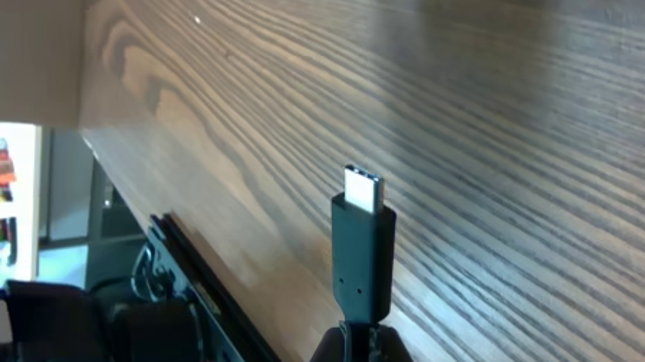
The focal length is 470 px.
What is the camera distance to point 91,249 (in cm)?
229.4

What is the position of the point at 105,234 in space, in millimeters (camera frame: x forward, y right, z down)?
(2304, -1024, 256)

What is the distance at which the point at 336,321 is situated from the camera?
29.1 cm

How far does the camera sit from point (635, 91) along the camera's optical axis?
155 millimetres

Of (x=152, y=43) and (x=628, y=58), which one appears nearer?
(x=628, y=58)

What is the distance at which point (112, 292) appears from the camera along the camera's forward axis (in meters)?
0.383

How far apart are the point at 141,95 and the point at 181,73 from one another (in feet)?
0.368

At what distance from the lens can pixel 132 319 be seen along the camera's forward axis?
35.5 cm

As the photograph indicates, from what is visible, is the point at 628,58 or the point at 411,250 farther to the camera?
the point at 411,250

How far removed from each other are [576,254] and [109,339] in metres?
0.310

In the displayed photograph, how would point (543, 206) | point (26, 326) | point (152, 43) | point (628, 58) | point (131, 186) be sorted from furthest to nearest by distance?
point (131, 186)
point (152, 43)
point (26, 326)
point (543, 206)
point (628, 58)

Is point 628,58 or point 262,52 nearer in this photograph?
point 628,58

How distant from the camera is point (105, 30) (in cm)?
64.3

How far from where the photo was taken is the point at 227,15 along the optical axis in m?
0.383

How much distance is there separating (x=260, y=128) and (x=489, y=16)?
0.195 metres

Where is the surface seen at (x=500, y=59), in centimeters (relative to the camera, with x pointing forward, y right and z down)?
(19.5, 7.7, -5.3)

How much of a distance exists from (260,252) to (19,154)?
76.72 inches

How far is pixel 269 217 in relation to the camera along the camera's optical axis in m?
0.347

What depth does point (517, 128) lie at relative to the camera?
7.51 inches

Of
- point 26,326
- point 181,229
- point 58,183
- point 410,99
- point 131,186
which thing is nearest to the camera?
point 410,99

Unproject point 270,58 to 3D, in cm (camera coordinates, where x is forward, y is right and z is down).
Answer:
(33.6, -3.6, -8.8)

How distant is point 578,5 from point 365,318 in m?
0.150

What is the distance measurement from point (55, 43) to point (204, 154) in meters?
0.450
